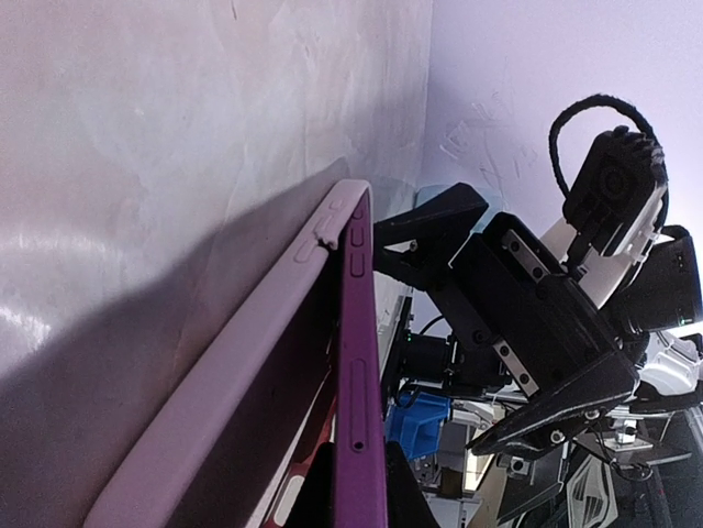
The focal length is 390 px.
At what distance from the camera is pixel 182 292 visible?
6.2cm

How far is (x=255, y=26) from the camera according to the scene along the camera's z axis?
0.066 meters

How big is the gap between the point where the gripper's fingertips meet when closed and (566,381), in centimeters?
9.0

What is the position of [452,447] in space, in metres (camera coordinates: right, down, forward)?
(1.015, 1.865, 3.593)

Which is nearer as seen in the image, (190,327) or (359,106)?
(190,327)

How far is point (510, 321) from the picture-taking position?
192mm

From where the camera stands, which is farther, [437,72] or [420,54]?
[437,72]

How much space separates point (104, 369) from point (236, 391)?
0.024 metres

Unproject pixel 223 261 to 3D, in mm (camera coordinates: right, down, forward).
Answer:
(-25, -1, 74)

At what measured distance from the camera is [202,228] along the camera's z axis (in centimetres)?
6.5

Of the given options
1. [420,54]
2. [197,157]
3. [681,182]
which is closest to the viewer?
[197,157]

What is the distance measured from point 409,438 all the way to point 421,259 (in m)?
0.690

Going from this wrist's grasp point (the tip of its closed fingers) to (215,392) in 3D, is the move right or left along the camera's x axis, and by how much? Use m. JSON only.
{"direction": "left", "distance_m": 0.025}

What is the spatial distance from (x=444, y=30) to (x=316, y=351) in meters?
0.558

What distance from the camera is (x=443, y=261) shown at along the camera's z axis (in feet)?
0.706

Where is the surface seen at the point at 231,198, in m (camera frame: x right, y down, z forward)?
(-0.024, -0.013, 0.073)

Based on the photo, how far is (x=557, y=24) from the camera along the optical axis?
1.462 feet

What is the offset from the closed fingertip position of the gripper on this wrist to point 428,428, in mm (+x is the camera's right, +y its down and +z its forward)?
(168, 313, 708)

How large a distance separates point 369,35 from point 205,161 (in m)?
0.127

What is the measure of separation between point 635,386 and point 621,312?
94mm

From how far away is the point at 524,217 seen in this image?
0.604 m

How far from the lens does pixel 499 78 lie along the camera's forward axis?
0.511 metres

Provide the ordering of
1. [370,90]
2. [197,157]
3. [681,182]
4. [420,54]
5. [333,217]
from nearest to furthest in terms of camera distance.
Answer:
1. [197,157]
2. [333,217]
3. [370,90]
4. [420,54]
5. [681,182]

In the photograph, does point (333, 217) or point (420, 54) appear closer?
point (333, 217)

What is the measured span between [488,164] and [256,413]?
59.1 cm

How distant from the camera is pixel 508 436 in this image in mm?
116

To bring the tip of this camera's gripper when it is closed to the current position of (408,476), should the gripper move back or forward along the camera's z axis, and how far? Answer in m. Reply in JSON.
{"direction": "back", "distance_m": 0.021}
